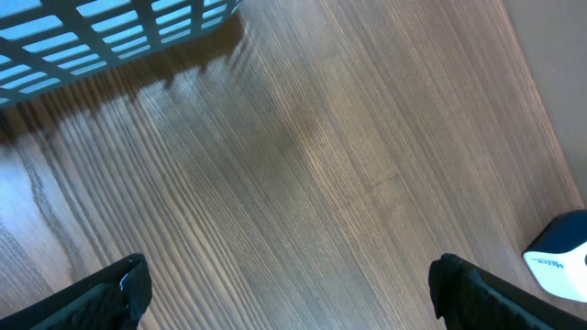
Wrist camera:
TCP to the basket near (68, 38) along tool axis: 11.9 cm
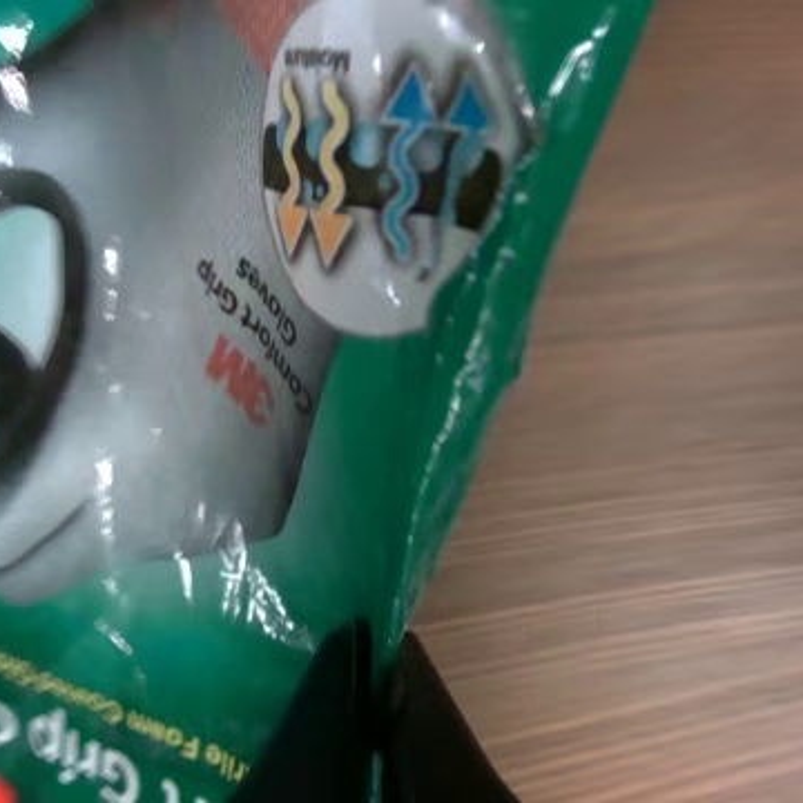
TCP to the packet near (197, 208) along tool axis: 7.3 cm
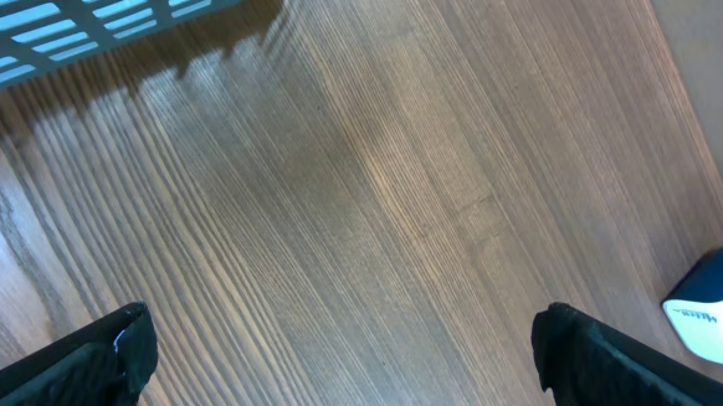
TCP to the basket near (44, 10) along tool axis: 11.8 cm
